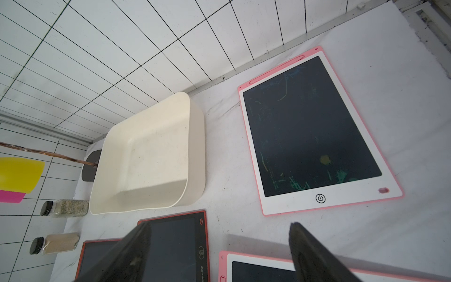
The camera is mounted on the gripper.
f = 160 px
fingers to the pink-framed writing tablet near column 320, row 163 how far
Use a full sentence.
The distance from the fingertips to the pink-framed writing tablet near column 320, row 163 is 23.7 cm.
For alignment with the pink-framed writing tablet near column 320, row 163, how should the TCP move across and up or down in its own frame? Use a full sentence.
The sideways and vertical offset from the gripper's axis to the pink-framed writing tablet near column 320, row 163 is 16.6 cm right and 6.1 cm down.
